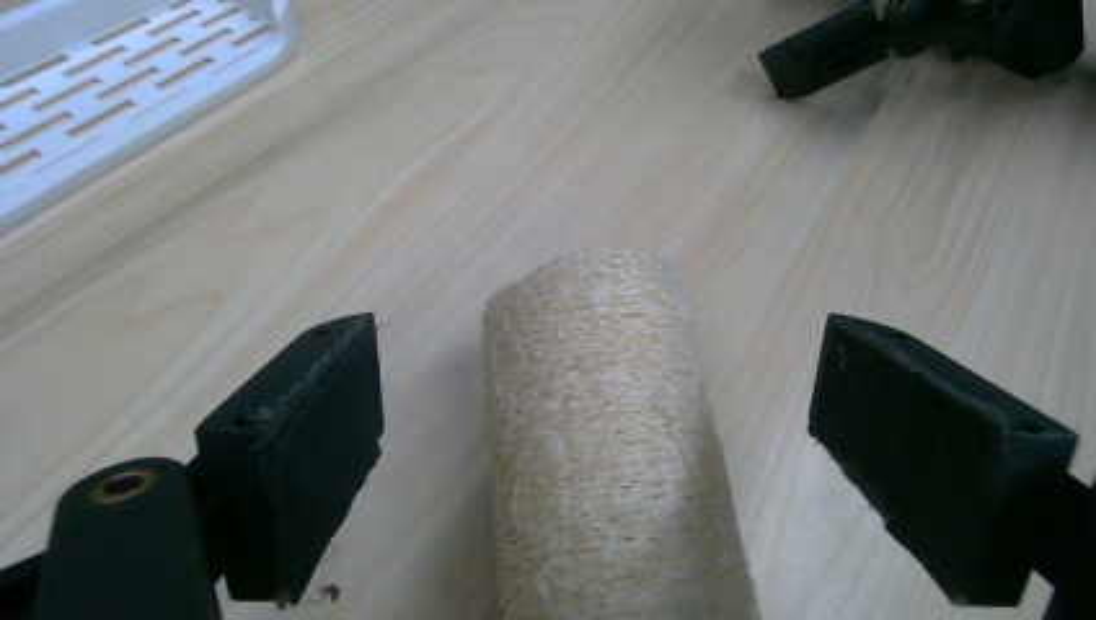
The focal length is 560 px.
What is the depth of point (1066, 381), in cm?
17.3
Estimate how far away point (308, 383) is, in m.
0.07
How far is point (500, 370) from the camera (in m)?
0.12
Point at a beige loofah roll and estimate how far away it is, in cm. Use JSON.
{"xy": [619, 546], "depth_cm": 9.2}
